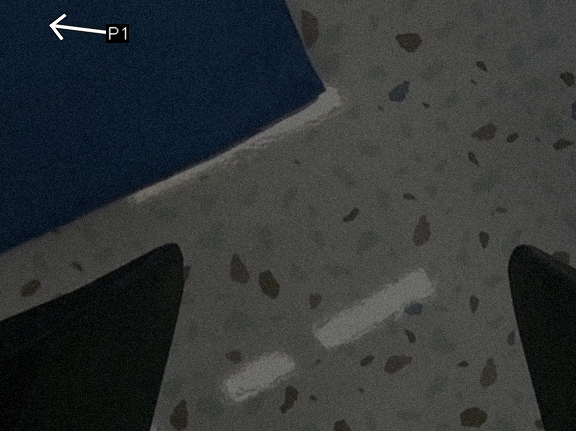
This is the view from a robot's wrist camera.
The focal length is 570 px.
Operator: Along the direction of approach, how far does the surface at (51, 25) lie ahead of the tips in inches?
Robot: Estimated 9.2 inches.
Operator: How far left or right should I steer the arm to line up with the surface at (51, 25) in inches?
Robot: 7.6 inches left or so.
